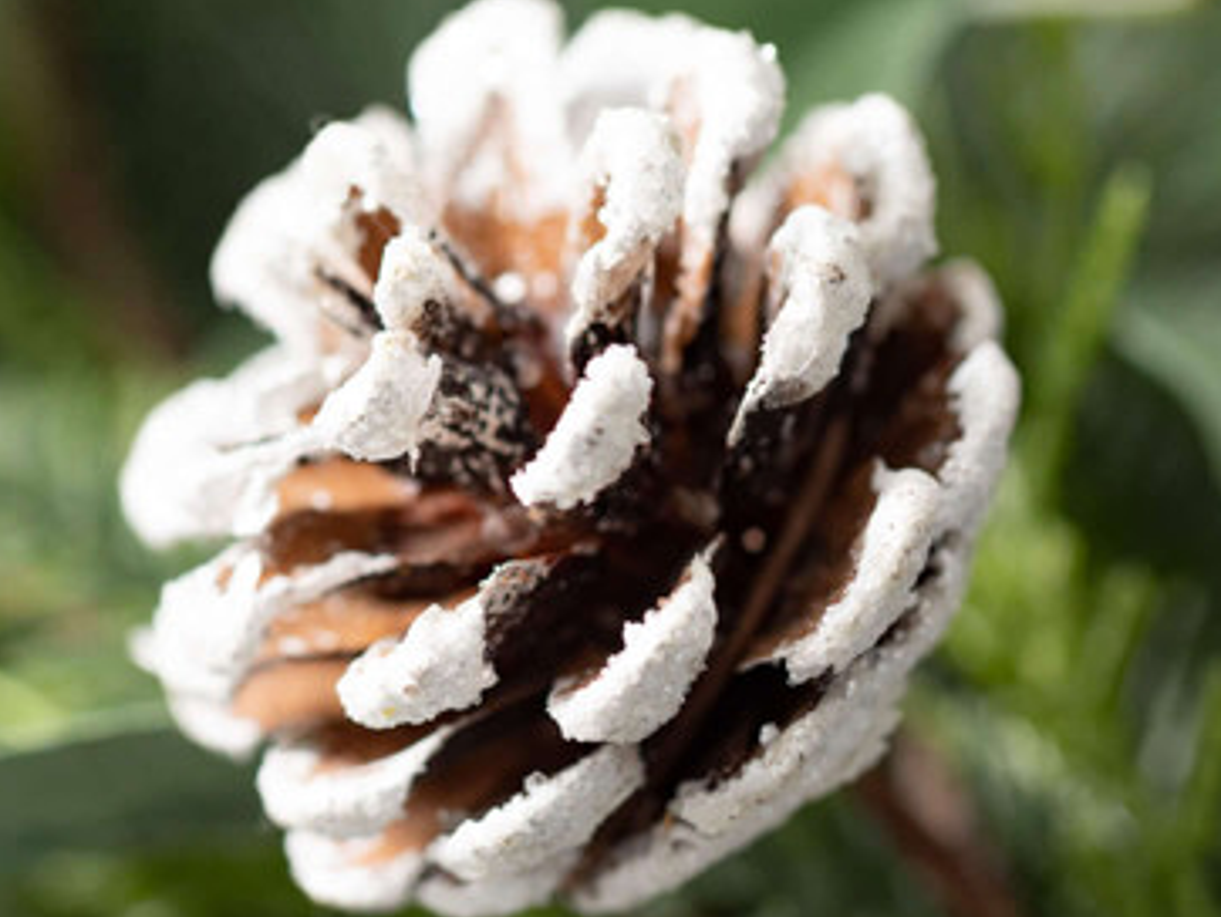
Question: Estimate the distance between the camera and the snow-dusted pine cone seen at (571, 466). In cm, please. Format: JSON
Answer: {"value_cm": 15.2}

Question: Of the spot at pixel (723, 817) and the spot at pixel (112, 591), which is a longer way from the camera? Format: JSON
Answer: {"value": "spot at pixel (112, 591)"}

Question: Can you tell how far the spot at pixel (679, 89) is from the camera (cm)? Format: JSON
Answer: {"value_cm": 16.6}

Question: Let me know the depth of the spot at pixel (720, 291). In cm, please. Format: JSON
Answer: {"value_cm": 16.6}

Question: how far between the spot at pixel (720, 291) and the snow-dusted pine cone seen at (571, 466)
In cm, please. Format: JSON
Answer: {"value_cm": 1.9}

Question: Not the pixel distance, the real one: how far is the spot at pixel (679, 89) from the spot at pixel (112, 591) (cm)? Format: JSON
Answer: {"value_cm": 7.8}

